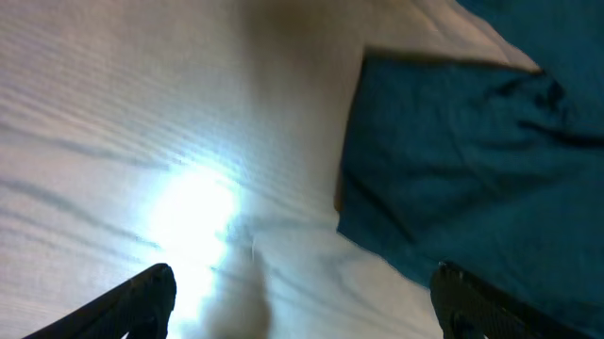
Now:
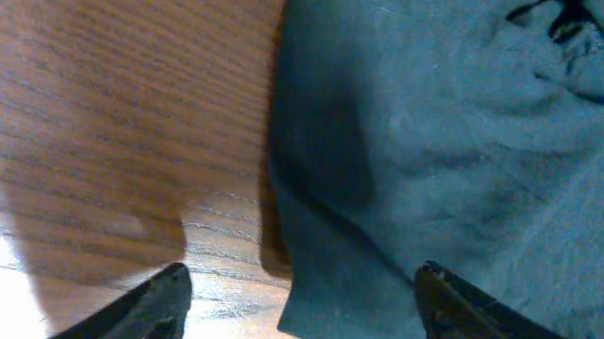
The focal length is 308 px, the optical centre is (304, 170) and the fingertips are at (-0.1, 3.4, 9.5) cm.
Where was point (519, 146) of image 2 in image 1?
[500, 168]
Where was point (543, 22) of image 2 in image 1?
[530, 92]
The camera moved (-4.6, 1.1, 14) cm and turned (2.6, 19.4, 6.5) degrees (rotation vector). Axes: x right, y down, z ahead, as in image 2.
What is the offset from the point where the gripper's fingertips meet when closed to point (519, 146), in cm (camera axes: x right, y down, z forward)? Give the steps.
In image 1: (500, 168)
Lens distortion: small
Corrected for the turn = (500, 168) rotated by (-2.6, -19.4, -6.5) degrees = (375, 168)
Disparity in x = 375 − 519 = -144 px
Pixels from centre = 375 − 304 = 71 px
Depth = (focal length × move right − pixels from centre × move ahead) / disparity = (308 × (-4.6) − 71 × 14) / (-144) = (-1416.8 − 994) / (-144) = -2410.8 / (-144) = 16.7 cm
Right of the camera = (x − centre x) × depth / focal length = (519 − 304) × 16.7 / 308 = 11.7 cm
Down from the camera = (y − centre y) × depth / focal length = (146 − 170) × 16.7 / 308 = -1.3 cm
From the fingertips = (right, down, depth) − fingertips = (11.7, -1.3, 16.7) − (-0.1, 3.4, 9.5) = (11.8, -4.7, 7.2) cm
Between the fingers? no
